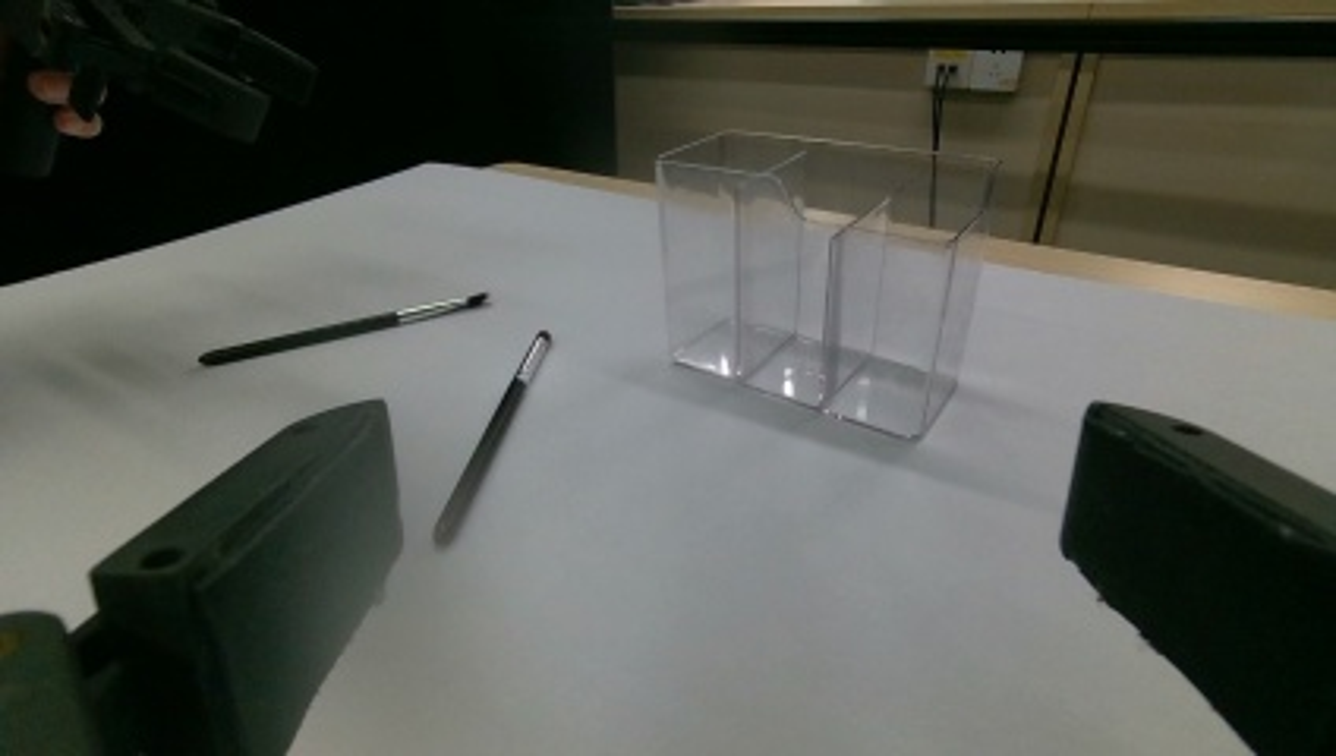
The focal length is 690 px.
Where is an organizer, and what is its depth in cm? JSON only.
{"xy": [823, 231], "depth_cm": 25.6}
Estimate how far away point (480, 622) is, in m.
0.21
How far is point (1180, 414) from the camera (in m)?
0.28
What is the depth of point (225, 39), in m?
0.36
